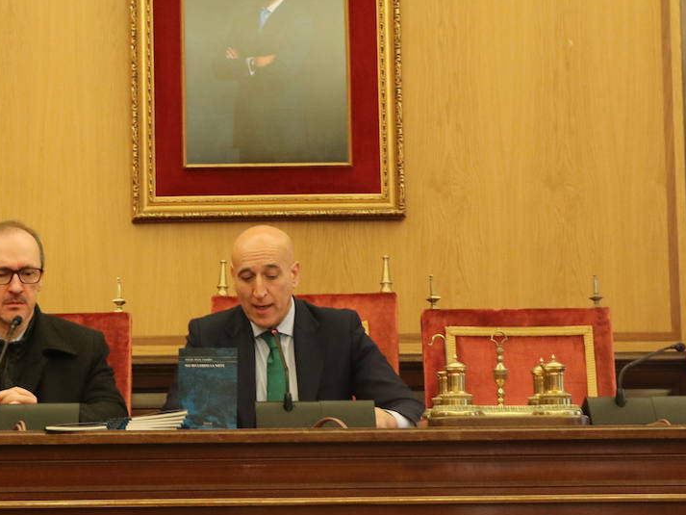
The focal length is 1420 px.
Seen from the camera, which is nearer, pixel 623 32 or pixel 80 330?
pixel 80 330

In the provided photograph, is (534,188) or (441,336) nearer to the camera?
(441,336)

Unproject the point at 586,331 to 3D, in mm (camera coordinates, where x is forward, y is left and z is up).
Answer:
(4451, -753, -229)

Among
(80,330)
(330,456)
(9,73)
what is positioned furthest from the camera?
(9,73)

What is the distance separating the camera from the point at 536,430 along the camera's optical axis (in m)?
2.84

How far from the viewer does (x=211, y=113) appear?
5076 mm

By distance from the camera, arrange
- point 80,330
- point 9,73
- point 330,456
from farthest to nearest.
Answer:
point 9,73
point 80,330
point 330,456

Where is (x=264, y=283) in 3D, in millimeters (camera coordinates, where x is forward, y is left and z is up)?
(3913, 218, -72)

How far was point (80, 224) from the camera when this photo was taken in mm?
5055

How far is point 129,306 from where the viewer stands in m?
5.04

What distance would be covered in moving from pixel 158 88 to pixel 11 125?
1.80ft

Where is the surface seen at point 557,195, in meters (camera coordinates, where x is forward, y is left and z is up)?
(5.17, -0.77, 0.22)

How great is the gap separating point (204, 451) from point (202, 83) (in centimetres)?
250

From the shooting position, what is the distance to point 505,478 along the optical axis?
285 centimetres

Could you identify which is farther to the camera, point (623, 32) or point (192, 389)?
point (623, 32)

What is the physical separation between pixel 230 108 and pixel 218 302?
3.28ft

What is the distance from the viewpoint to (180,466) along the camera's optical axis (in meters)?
2.81

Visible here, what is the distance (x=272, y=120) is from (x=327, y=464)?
2444 millimetres

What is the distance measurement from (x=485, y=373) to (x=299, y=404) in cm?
141

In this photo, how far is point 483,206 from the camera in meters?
5.15

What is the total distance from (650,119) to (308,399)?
2021mm

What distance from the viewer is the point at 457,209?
16.9 ft

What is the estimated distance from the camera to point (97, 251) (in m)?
5.05
